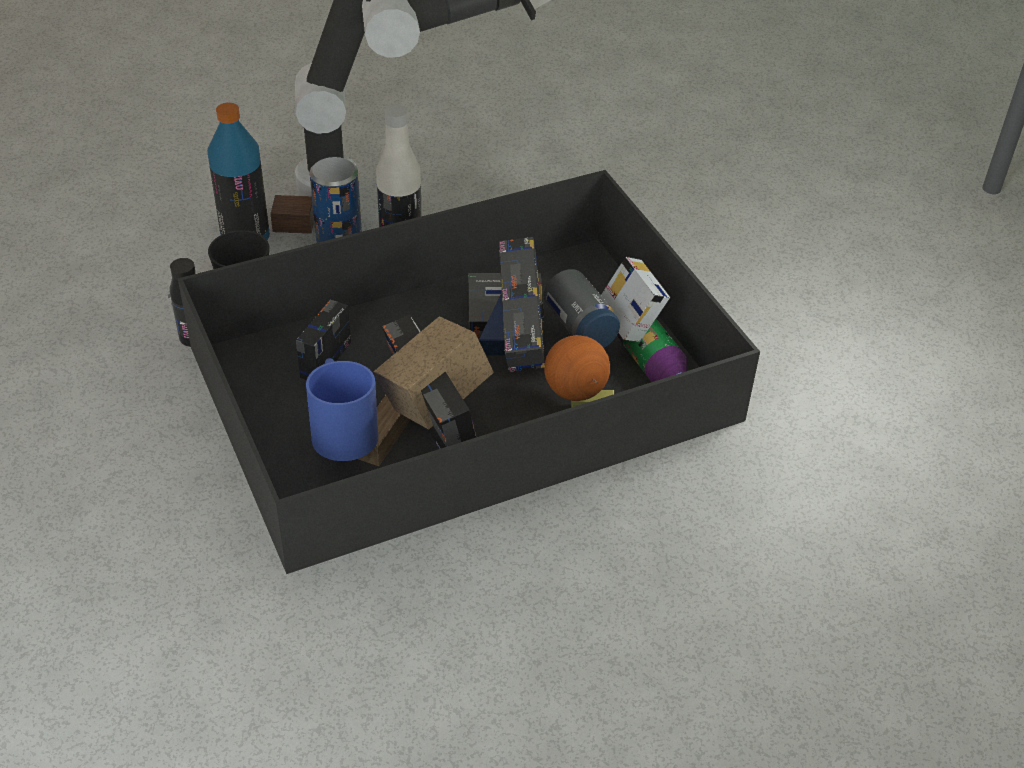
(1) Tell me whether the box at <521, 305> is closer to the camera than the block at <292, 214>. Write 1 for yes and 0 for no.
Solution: 1
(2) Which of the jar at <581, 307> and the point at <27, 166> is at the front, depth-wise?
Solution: The jar at <581, 307>.
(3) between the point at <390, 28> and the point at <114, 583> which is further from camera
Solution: The point at <390, 28>.
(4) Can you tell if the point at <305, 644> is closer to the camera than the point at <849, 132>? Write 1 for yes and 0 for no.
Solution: 1
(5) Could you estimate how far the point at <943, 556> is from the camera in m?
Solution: Roughly 1.54 meters.
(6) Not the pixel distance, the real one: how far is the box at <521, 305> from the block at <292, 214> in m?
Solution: Roughly 0.44 meters.
